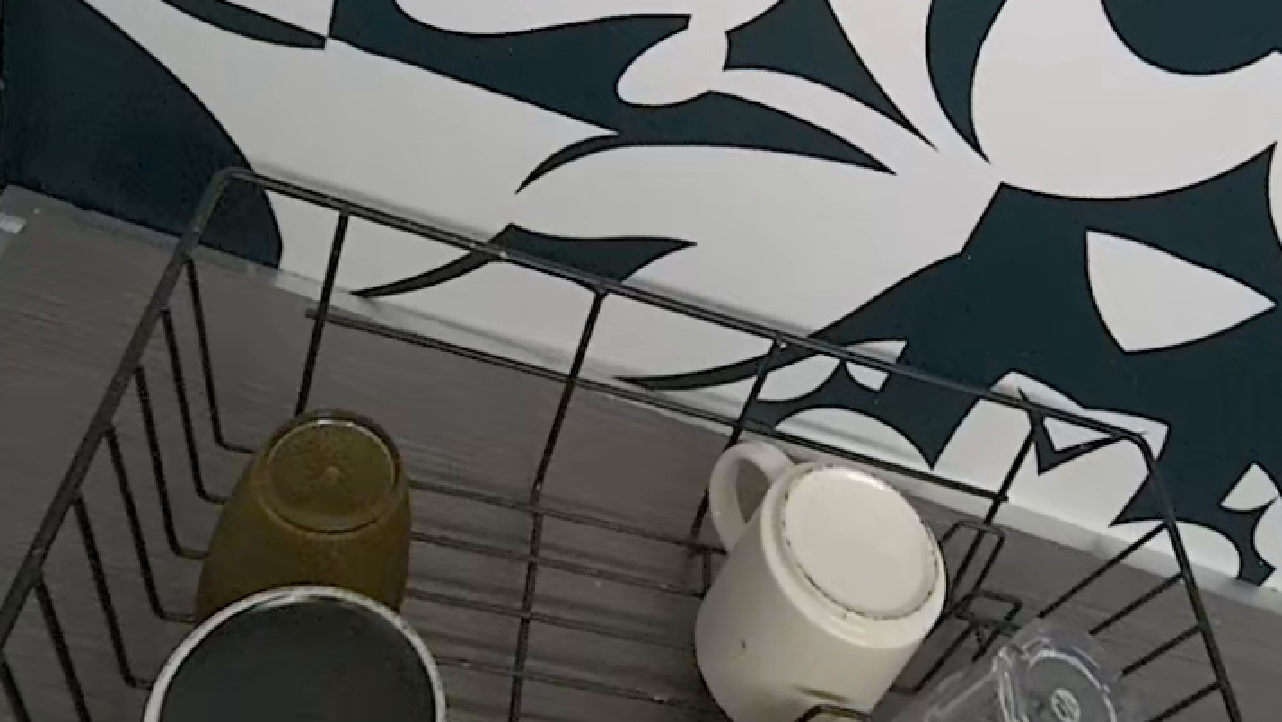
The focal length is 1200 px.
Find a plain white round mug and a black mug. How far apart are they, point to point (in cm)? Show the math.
Plain white round mug: pixel (834, 581), depth ≈ 46.6 cm
Black mug: pixel (295, 708), depth ≈ 34.5 cm
Gap in the image plane ≈ 16.0 cm
Depth gap = 46.6 - 34.5 = 12.1 cm
Total distance = √(gap in the image plane² + depth gap²) = √(16.0² + 12.1²) = 20.1 cm
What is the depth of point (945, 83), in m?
0.589
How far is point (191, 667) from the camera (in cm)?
33.9
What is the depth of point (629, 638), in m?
0.540
